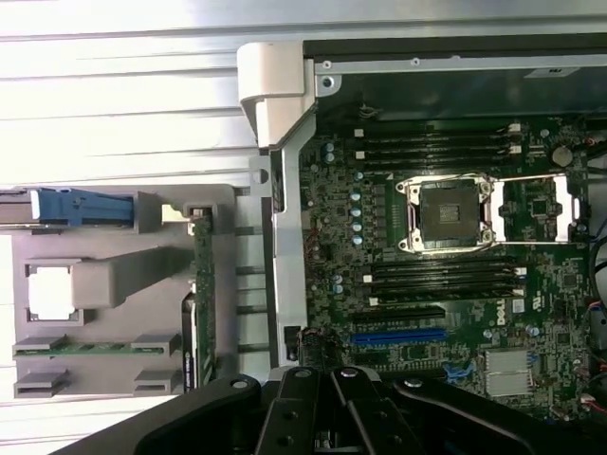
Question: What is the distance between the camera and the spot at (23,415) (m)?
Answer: Its depth is about 0.373m.

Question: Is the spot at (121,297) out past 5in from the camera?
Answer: yes

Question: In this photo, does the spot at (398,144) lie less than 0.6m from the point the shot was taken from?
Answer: yes

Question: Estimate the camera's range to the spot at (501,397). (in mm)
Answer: Somewhere near 369mm.

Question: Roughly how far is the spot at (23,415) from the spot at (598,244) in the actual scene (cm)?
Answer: Estimated: 59.4cm.

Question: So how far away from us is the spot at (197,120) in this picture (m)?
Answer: Close to 0.369m.

